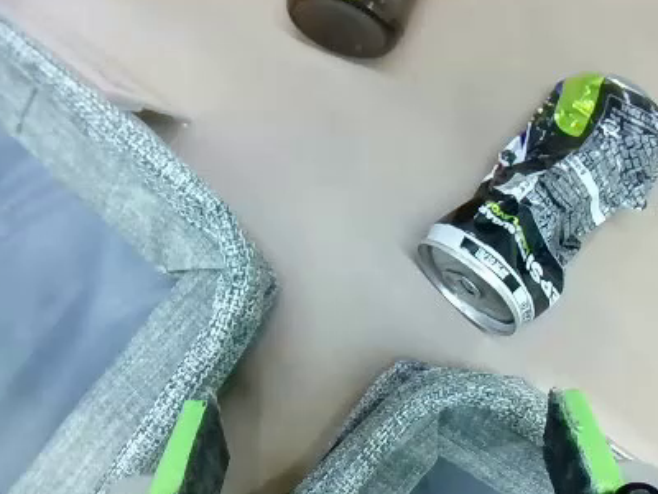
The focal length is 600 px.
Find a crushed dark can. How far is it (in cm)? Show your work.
Pixel: (589, 155)
Opposite edges: (499, 155), (588, 234)
Size in pixels = sqrt((588 - 499)^2 + (234 - 155)^2) = 119 px
Physical size: about 5.5 cm
Depth = focal length * physical size / size in pixels = 600 * 5.5 / 119 = 27.7 cm
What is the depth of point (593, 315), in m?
0.280
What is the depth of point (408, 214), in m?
0.274
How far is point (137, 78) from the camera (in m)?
0.266
